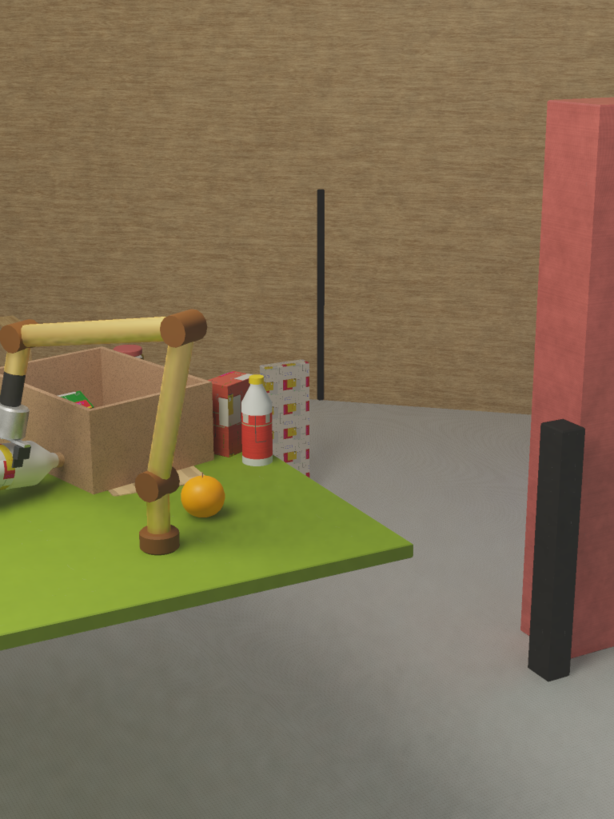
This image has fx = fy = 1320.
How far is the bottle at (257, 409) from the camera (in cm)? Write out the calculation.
Physical span ≈ 19.1 cm
Edges: (257, 374), (257, 465)
Apparent span = 465 - 374 = 91 px
Depth = focal length * physical span / apparent span = 1320 * 19.1 / 91 = 277.1 cm
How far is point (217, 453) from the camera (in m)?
2.80
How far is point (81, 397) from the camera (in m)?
2.89
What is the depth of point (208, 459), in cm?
275.8
